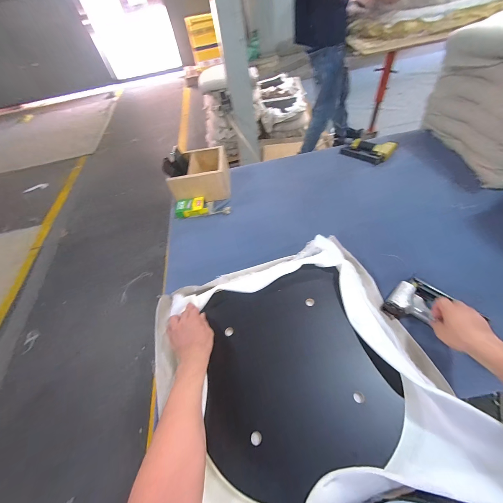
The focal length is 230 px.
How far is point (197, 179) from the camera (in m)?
0.934
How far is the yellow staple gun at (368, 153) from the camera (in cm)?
102.6
